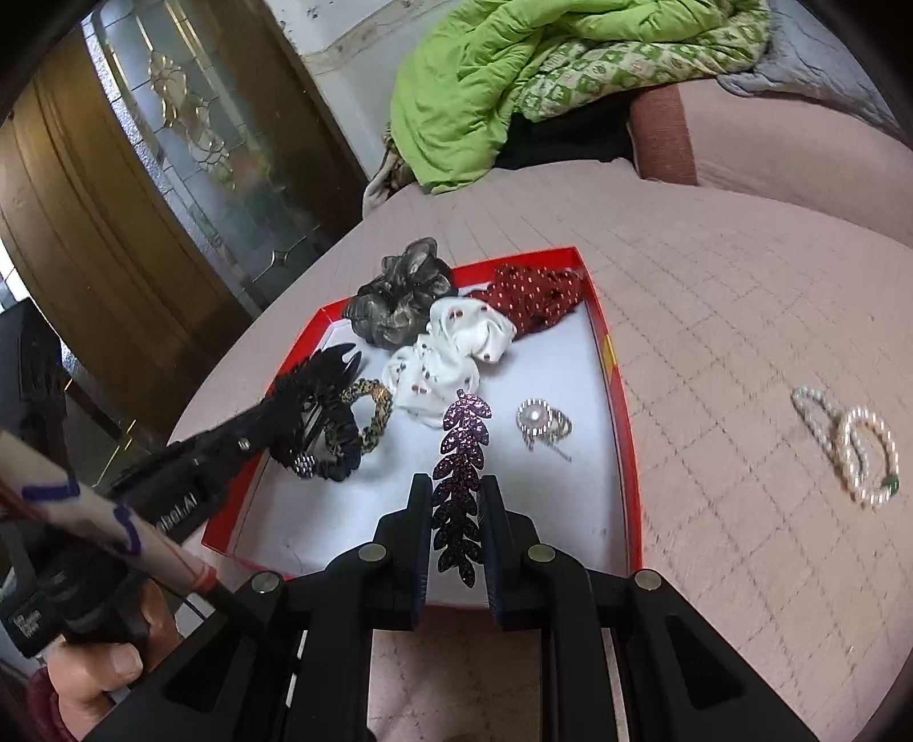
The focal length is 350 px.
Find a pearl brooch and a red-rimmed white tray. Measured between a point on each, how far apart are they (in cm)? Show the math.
Pearl brooch: pixel (536, 422), depth ≈ 18.7 cm
Red-rimmed white tray: pixel (618, 411), depth ≈ 16.2 cm
Difference across the image ≈ 3.9 cm
Depth difference = 18.7 - 16.2 = 2.5 cm
Total distance = sqrt(difference across the image^2 + depth difference^2) = sqrt(3.9^2 + 2.5^2) = 4.6 cm
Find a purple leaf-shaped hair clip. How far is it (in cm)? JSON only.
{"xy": [465, 433], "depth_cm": 13.9}
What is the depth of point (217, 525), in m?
0.202
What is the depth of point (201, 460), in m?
0.095
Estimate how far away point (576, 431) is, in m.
0.181
